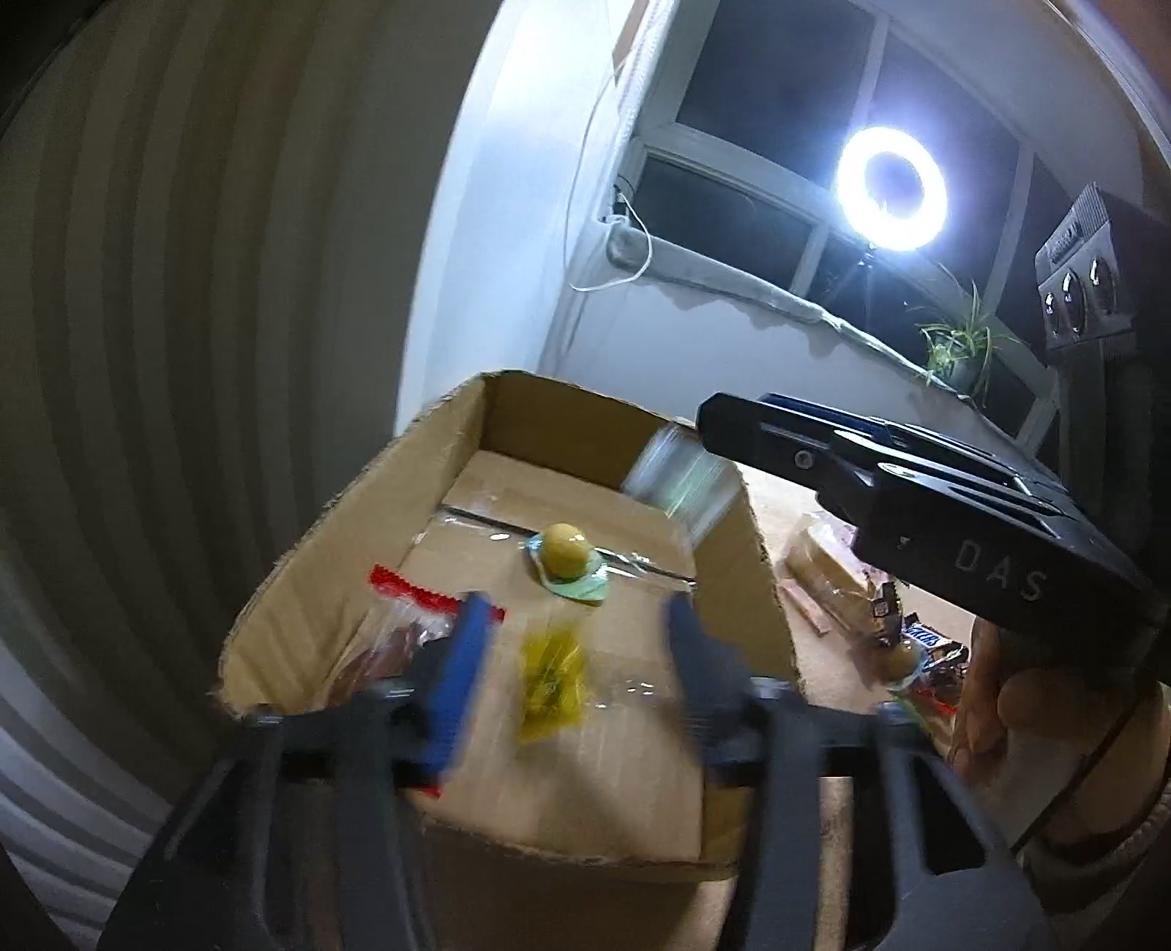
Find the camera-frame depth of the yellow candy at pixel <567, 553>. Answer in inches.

9.0

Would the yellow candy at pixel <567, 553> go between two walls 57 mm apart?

yes

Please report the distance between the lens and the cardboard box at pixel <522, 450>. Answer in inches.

12.5

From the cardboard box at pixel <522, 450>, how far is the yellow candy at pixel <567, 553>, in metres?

0.112

